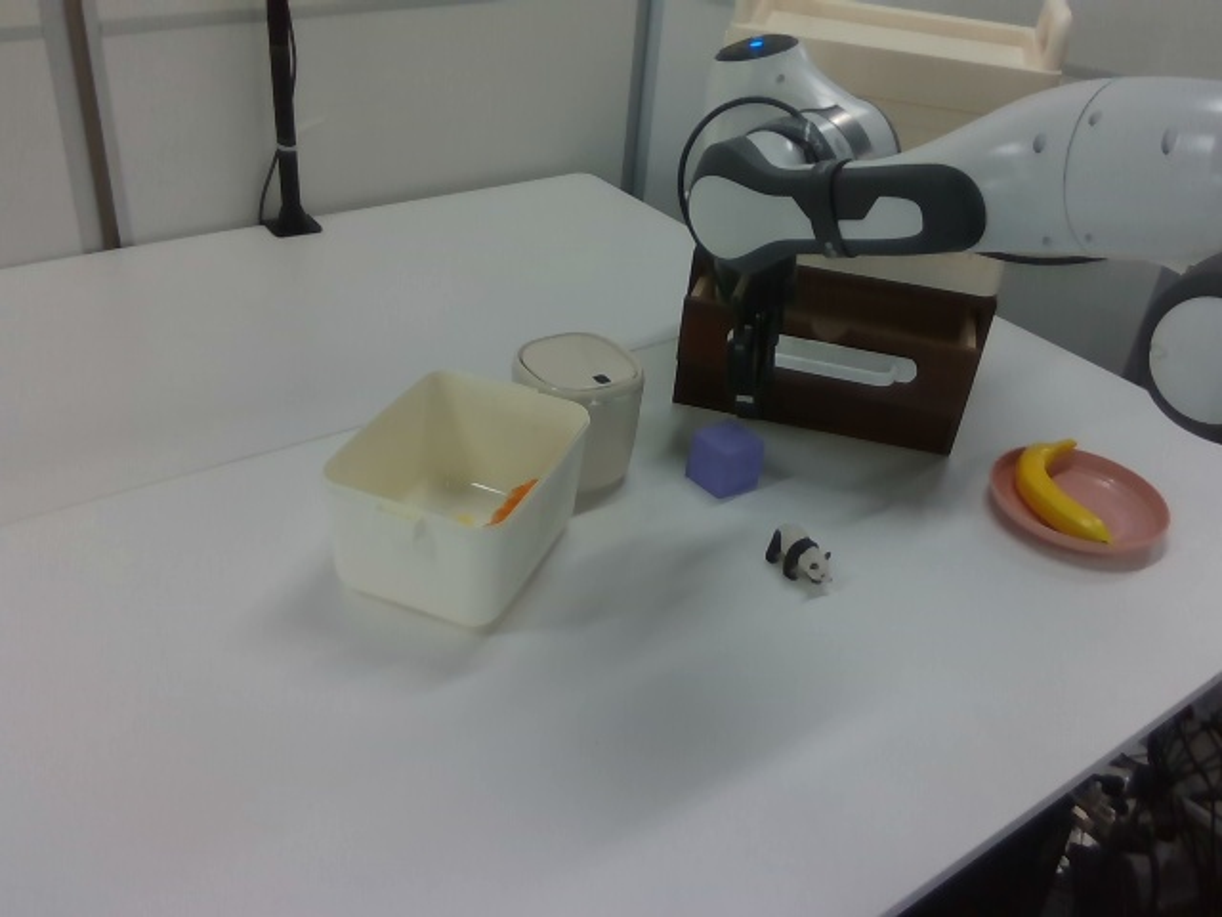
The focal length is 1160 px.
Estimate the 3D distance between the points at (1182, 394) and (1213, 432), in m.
0.026
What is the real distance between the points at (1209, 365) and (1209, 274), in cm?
5.0
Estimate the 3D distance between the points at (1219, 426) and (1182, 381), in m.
0.030
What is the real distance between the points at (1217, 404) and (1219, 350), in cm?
2.8
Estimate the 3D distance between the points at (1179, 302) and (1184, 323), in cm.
1.4
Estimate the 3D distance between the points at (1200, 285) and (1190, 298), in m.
0.008
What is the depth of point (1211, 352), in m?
0.589
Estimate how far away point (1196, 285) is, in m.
0.605
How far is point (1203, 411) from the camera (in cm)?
60.5
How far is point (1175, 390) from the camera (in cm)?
61.4
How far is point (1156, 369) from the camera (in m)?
0.626
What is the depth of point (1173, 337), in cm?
60.8
